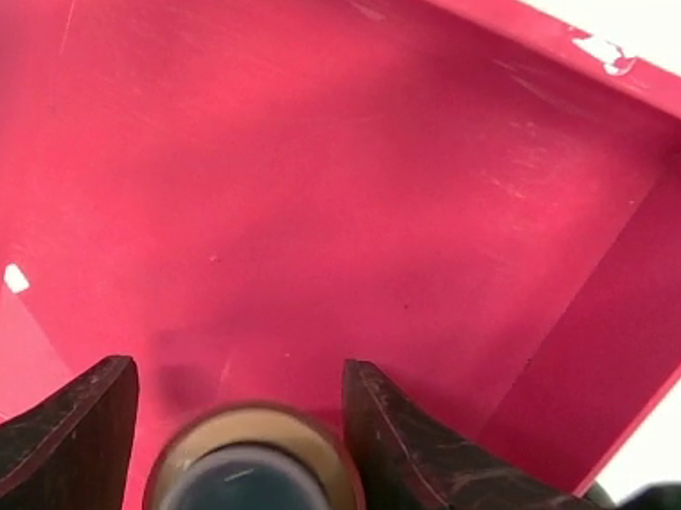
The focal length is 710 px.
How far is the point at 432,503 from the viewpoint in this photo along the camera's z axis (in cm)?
7.5

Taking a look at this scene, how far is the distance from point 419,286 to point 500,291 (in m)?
0.016

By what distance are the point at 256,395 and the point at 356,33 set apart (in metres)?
0.083

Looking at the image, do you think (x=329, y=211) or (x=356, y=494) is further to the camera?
(x=329, y=211)

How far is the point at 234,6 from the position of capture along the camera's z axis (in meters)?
0.134

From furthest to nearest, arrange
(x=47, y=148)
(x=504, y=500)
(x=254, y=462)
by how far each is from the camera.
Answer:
(x=47, y=148)
(x=254, y=462)
(x=504, y=500)

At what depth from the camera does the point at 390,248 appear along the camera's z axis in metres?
0.149

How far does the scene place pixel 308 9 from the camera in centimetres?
13.4

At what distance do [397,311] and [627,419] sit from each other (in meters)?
0.055

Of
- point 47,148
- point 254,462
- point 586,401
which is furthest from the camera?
point 47,148

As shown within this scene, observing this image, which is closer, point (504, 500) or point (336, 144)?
point (504, 500)

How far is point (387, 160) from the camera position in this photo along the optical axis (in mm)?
143

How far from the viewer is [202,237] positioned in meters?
0.151

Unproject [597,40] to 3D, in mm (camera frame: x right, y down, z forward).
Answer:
(35, -30, 104)

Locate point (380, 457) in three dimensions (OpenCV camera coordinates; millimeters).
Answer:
(6, 30, 103)

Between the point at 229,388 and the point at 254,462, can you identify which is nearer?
the point at 254,462

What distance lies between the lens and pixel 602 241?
14.5 centimetres

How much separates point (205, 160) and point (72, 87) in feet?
0.103

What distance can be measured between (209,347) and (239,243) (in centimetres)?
2.7

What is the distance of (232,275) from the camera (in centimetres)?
15.4

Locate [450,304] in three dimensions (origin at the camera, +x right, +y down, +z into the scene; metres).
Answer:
(0.023, 0.011, 0.152)

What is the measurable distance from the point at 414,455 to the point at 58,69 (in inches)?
4.15

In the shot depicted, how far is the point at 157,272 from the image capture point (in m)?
0.155
